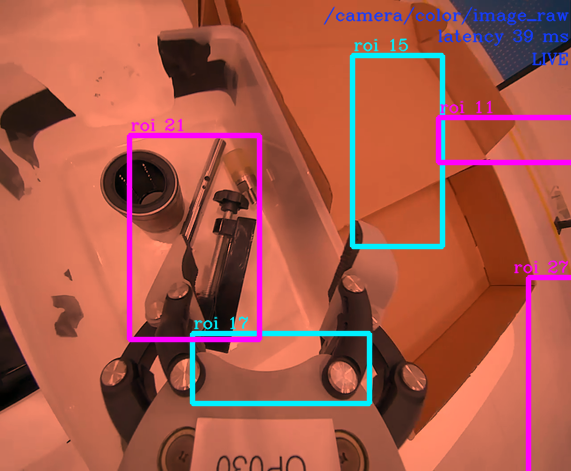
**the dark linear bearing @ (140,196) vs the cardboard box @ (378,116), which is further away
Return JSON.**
{"estimate": "cardboard box"}

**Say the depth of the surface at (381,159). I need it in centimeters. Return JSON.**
{"estimate_cm": 23.3}

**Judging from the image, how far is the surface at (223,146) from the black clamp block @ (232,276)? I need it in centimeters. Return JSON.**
{"estimate_cm": 14.4}

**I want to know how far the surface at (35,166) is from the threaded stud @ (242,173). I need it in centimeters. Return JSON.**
{"estimate_cm": 19.7}

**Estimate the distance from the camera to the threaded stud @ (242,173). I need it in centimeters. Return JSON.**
{"estimate_cm": 22.8}

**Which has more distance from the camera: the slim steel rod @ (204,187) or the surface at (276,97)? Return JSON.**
{"estimate": "slim steel rod @ (204,187)"}

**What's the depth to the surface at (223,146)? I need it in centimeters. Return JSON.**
{"estimate_cm": 24.1}

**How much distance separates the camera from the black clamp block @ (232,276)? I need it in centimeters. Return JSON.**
{"estimate_cm": 21.1}

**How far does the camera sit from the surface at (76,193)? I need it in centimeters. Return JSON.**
{"estimate_cm": 20.1}

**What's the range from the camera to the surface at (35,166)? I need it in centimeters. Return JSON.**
{"estimate_cm": 19.3}

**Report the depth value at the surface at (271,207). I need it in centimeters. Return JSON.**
{"estimate_cm": 24.5}

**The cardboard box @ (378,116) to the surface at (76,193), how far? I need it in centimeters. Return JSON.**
{"estimate_cm": 33.4}

